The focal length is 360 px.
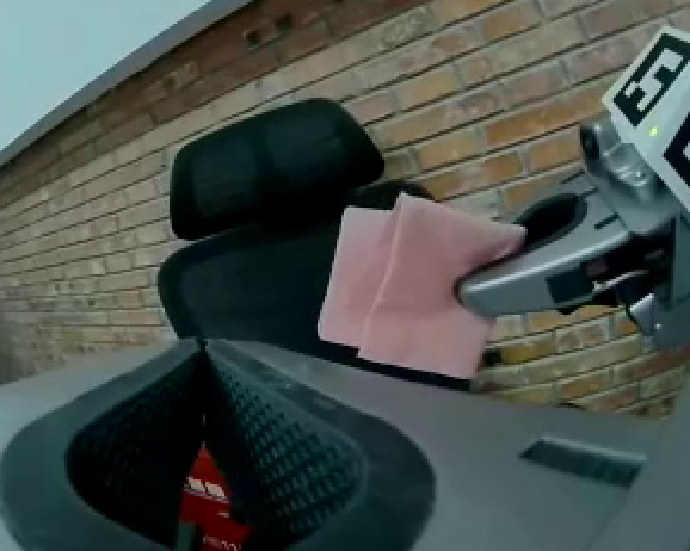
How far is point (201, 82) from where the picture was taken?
0.673 m

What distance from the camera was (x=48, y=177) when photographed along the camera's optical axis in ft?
2.813

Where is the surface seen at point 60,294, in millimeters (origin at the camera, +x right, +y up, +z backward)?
(-955, -128, -1018)

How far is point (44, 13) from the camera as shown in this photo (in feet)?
1.695

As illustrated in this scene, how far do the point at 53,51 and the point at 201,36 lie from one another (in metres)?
0.404

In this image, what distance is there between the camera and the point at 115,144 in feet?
2.521

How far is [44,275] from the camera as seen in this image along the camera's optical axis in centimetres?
101.5

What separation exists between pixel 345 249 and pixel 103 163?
883 millimetres

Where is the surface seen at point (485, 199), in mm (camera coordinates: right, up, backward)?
(257, 125, -678)

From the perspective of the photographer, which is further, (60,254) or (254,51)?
(60,254)

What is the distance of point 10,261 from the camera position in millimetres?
1051

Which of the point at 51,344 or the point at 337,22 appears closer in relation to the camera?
the point at 337,22

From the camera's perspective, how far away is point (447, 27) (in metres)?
0.575

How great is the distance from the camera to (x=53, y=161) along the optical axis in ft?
2.727

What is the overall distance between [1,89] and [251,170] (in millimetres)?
901

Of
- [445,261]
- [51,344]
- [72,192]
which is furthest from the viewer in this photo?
[51,344]

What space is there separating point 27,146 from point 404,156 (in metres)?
1.189
